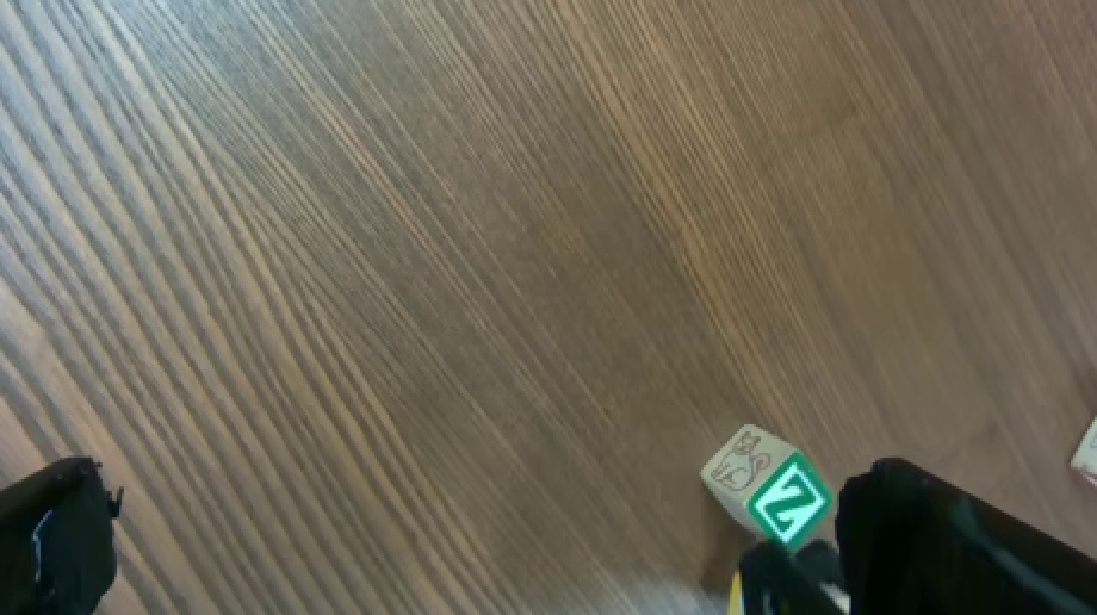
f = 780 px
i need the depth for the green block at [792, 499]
0.286 meters
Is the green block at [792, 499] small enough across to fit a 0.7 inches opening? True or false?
false
